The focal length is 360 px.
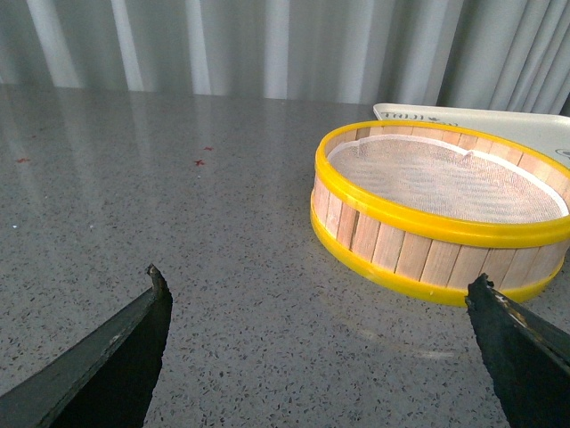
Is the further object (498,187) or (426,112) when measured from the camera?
(426,112)

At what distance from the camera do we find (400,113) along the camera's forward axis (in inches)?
27.32

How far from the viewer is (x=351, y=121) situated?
0.64m

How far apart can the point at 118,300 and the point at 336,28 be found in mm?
612

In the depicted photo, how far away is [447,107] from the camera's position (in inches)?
28.79

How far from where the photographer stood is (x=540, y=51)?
24.78 inches

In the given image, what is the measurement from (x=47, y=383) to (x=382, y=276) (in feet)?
0.74

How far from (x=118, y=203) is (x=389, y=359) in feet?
0.92

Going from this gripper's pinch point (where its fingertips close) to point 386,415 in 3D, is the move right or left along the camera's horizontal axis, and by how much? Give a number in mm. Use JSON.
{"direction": "right", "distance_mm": 43}

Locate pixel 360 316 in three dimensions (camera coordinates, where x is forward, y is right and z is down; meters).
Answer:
(0.236, 0.050, 0.065)

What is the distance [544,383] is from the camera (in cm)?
7.4

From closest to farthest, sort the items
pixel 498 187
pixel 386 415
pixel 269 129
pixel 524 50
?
pixel 386 415 → pixel 498 187 → pixel 269 129 → pixel 524 50

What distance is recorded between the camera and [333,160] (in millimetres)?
348

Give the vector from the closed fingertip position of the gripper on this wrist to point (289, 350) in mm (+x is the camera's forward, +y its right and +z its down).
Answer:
(109, -6, 57)

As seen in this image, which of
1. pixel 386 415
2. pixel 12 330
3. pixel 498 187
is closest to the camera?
pixel 386 415

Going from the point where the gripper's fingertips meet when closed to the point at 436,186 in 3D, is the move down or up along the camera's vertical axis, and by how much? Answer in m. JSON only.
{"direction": "up", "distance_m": 0.053}

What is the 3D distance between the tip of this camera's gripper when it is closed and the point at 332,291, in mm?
159

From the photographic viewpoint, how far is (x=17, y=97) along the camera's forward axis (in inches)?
26.45

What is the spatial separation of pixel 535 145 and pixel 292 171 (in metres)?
0.42

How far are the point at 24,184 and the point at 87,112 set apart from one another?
0.28 meters

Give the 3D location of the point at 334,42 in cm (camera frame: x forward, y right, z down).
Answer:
(66.4, 9.4, -33.2)

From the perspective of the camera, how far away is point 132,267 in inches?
10.53

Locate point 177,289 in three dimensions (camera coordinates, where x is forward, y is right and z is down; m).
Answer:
(0.250, -0.075, 0.049)

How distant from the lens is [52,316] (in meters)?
0.23

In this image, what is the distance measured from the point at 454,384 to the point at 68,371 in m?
0.20

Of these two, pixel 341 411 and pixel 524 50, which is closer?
pixel 341 411

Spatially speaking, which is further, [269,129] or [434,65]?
[434,65]
